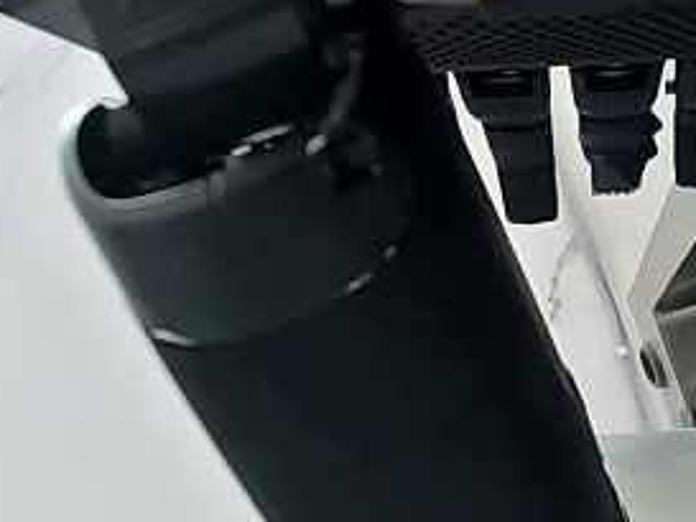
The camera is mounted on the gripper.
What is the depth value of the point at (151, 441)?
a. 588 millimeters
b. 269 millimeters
a. 588 millimeters
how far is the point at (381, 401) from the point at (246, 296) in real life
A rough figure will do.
14 millimeters
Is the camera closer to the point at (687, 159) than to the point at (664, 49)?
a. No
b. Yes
a. No
